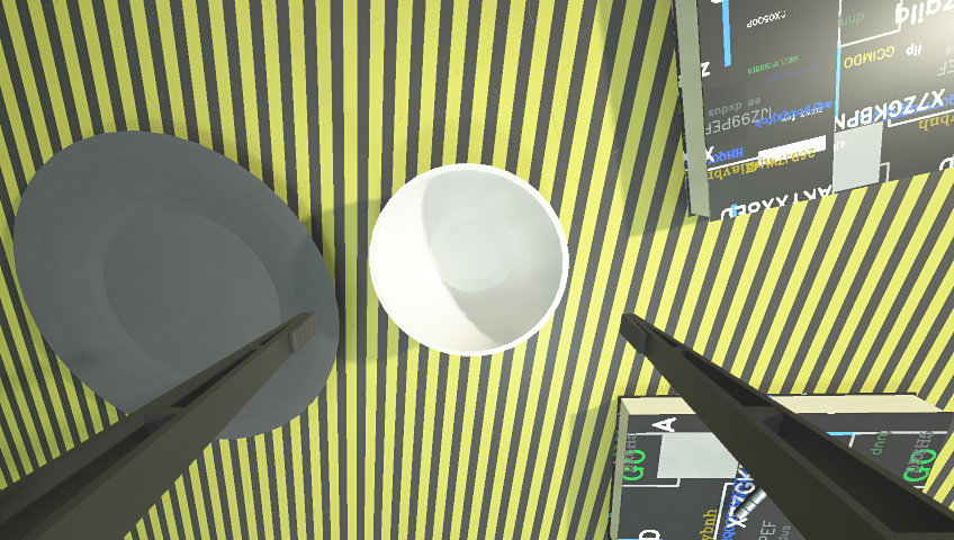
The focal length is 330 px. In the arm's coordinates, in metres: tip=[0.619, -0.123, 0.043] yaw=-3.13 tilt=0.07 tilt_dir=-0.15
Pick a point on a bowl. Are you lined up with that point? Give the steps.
Bowl: pixel (468, 259)
Spot straight below the gripper: (481, 251)
Gap right in the picture ≈ -0.008 m
Gap up in the picture ≈ -0.006 m
Picture right, in the arm's axes = (cos(yaw), sin(yaw)) = (cos(-3.13), sin(-3.13)) = (-1.000, -0.012)
Picture up, in the arm's axes = (-sin(yaw), cos(yaw)) = (0.012, -1.000)
Move = gap right × picture right + gap up × picture up = -0.008 × (-1.000, -0.012) + (-0.006) × (0.012, -1.000) = (0.008, 0.006) m
Target = tip + move = (0.619, -0.123) + (0.008, 0.006) = (0.627, -0.117) m
Distance to move = √(0.008² + 0.006²) = 0.010 m
Lined up (within 0.02 m)? 0.010 < 0.02, so yes
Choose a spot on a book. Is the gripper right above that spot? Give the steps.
Book: pixel (708, 484)
Spot straight below the gripper: (481, 251)
Gap right in the picture ≈ 0.166 m
Gap up in the picture ≈ -0.165 m
Picture right, in the arm's axes = (cos(yaw), sin(yaw)) = (cos(-3.13), sin(-3.13)) = (-1.000, -0.012)
Picture up, in the arm's axes = (-sin(yaw), cos(yaw)) = (0.012, -1.000)
Move = gap right × picture right + gap up × picture up = 0.166 × (-1.000, -0.012) + (-0.165) × (0.012, -1.000) = (-0.168, 0.163) m
Target = tip + move = (0.619, -0.123) + (-0.168, 0.163) = (0.451, 0.040) m
Distance to move = √((-0.168)² + 0.163²) = 0.234 m
Lined up (within 0.02 m)? 0.234 ≥ 0.02, so no
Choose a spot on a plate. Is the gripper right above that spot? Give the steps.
Plate: pixel (169, 272)
Spot straight below the gripper: (481, 251)
Gap right in the picture ≈ -0.217 m
Gap up in the picture ≈ -0.019 m
Picture right, in the arm's axes = (cos(yaw), sin(yaw)) = (cos(-3.13), sin(-3.13)) = (-1.000, -0.012)
Picture up, in the arm's axes = (-sin(yaw), cos(yaw)) = (0.012, -1.000)
Move = gap right × picture right + gap up × picture up = -0.217 × (-1.000, -0.012) + (-0.019) × (0.012, -1.000) = (0.217, 0.022) m
Target = tip + move = (0.619, -0.123) + (0.217, 0.022) = (0.836, -0.101) m
Distance to move = √(0.217² + 0.022²) = 0.218 m
Lined up (within 0.02 m)? 0.218 ≥ 0.02, so no
